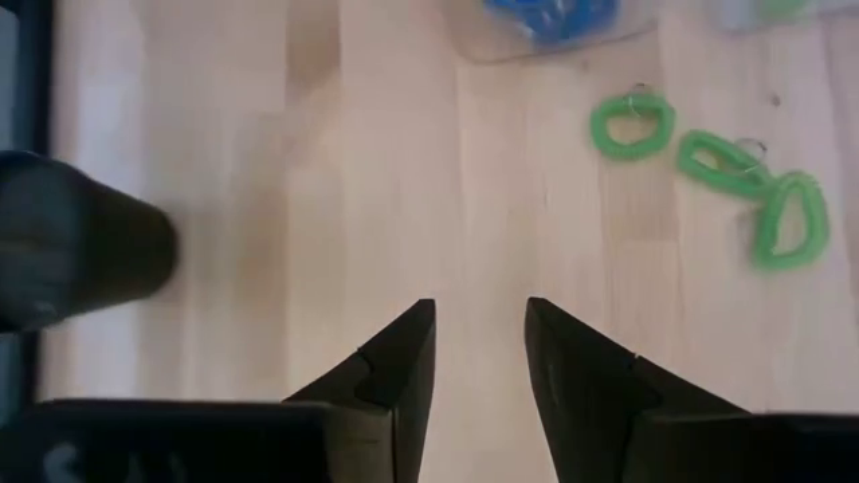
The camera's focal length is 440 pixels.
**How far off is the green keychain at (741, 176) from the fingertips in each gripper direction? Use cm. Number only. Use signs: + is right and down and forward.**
(+18.4, -0.4, +17.5)

